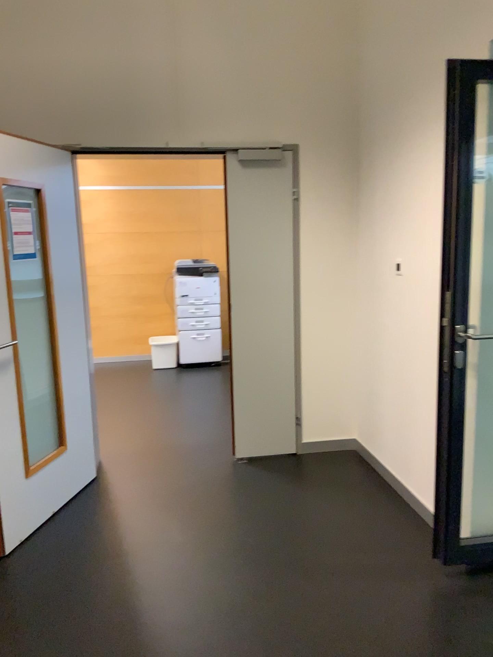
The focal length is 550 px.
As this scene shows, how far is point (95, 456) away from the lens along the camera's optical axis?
3.45m

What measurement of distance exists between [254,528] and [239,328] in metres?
1.27

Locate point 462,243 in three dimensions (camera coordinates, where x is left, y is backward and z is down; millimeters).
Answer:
(-807, -2033, -289)

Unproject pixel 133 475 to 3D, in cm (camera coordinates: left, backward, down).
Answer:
(70, -342, 96)

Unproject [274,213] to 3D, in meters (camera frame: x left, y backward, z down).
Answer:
(-0.19, -3.45, -0.69)

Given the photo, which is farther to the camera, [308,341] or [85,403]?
[308,341]

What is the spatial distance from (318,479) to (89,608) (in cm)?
155

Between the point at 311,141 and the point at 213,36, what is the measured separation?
0.85 meters

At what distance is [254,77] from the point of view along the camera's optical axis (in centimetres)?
332

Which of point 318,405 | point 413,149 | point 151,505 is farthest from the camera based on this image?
point 318,405

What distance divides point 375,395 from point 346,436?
0.46 metres

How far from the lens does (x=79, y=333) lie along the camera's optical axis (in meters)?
3.17

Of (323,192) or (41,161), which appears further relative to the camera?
(323,192)

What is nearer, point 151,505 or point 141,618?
point 141,618

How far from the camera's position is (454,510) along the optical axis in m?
2.23

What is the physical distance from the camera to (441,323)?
215cm

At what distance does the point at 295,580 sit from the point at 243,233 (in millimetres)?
2006

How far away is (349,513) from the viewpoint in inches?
113

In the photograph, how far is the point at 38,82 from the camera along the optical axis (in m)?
3.16

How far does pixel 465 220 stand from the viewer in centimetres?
202

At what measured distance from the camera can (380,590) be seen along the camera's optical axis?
223 centimetres

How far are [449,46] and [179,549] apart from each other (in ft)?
8.45

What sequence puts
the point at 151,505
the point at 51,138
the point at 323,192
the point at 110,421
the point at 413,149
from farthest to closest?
the point at 110,421 > the point at 323,192 > the point at 51,138 > the point at 151,505 > the point at 413,149
